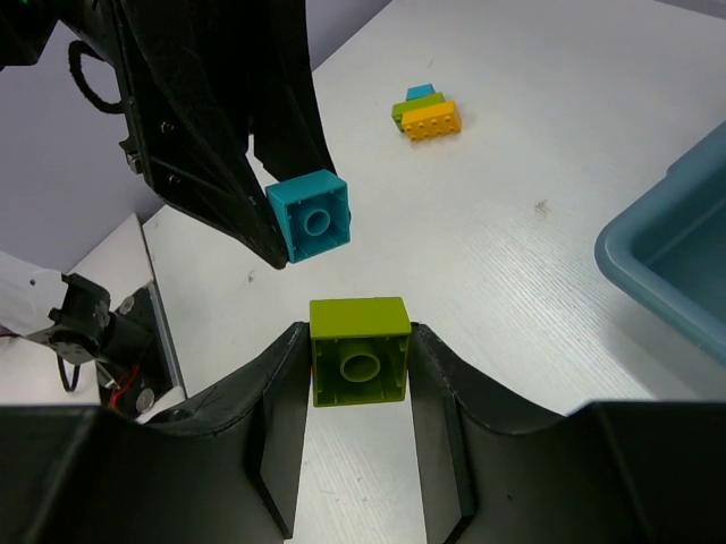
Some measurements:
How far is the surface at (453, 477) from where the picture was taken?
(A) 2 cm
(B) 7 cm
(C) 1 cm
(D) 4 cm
(B) 7 cm
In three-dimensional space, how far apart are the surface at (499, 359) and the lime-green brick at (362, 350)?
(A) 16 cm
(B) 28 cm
(B) 28 cm
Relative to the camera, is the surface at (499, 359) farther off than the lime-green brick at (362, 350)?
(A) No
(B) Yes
(B) Yes
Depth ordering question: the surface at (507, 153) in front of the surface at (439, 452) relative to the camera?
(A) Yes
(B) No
(B) No
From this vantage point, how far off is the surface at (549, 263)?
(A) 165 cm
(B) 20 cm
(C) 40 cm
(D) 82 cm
(C) 40 cm
